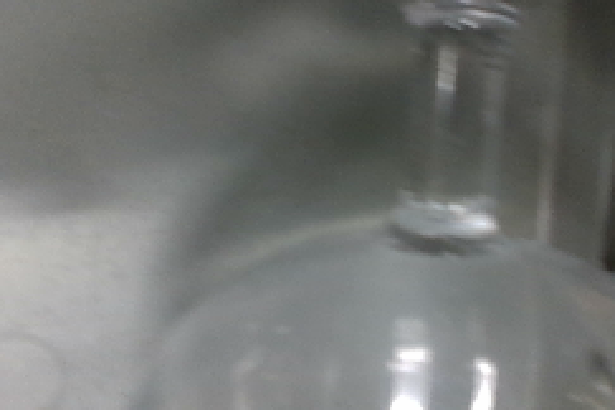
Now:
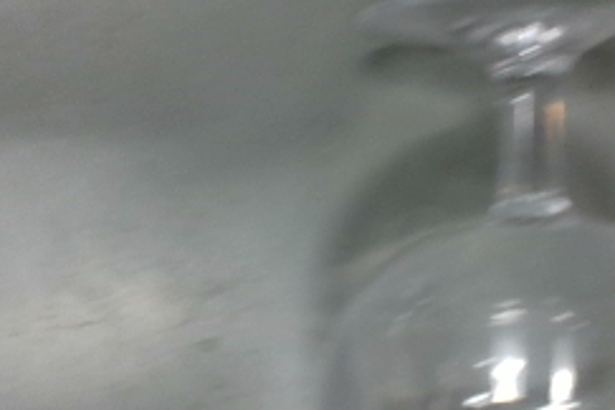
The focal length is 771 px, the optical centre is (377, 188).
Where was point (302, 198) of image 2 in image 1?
out of view
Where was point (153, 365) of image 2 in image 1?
out of view
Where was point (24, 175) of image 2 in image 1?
out of view
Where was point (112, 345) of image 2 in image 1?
out of view
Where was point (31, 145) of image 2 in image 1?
out of view
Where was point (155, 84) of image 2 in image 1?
out of view
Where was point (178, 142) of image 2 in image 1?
out of view
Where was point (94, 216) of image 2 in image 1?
out of view
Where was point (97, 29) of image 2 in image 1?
out of view
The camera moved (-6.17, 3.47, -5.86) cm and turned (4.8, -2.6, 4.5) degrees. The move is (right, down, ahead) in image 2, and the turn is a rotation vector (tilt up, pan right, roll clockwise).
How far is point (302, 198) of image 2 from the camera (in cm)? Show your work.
Match in image 1: out of view, so can't triangulate
Depth: about 18.0 cm
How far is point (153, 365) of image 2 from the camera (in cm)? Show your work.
Match in image 1: out of view, so can't triangulate
Depth: about 17.8 cm
